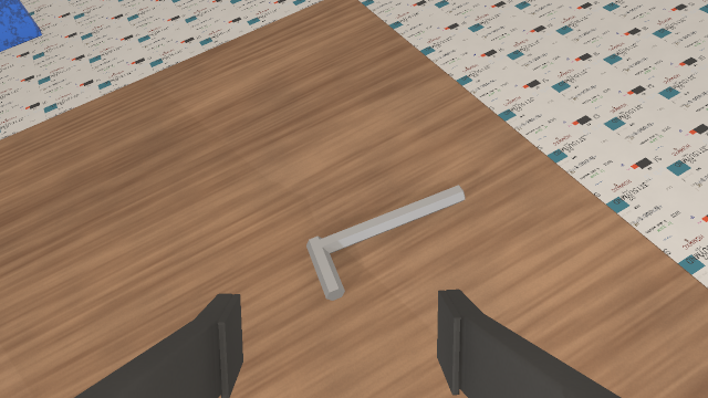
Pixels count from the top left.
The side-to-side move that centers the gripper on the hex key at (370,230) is 1.6 centimetres to the right.
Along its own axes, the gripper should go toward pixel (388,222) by 2.6 centimetres to the right and 0.7 centimetres up.
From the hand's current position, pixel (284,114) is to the left.
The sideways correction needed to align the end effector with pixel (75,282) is 14.5 centimetres to the left.
